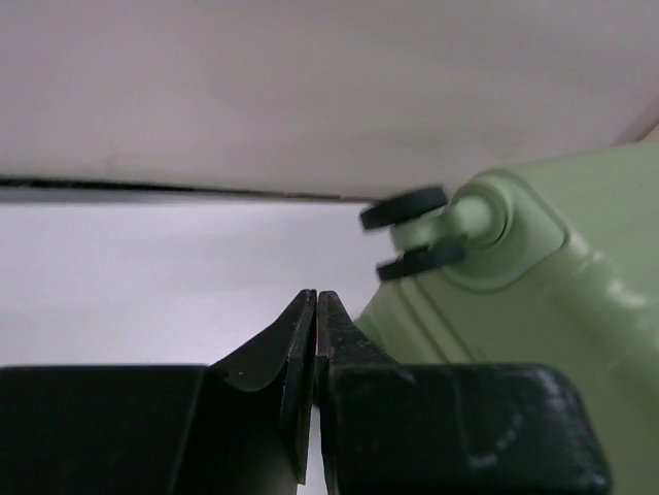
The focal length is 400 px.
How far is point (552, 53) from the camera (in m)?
0.498
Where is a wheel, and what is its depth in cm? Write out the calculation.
Position in the image: (404, 206)
Edge pixels: (362, 223), (444, 192)
Size in pixels = sqrt((444 - 362)^2 + (223 - 192)^2) = 88 px
True size ≈ 5.4 cm
Depth = focal length * true size / size in pixels = 400 * 5.4 / 88 = 24.5 cm
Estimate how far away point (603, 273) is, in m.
0.225
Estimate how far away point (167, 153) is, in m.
0.428
